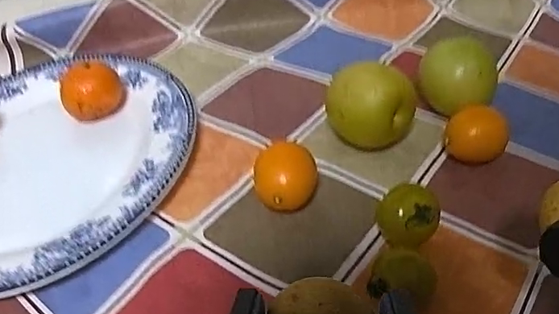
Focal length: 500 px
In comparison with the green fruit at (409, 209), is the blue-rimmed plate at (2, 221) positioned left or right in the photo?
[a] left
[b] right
[a] left

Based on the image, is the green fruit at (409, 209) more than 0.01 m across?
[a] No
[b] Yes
[b] Yes

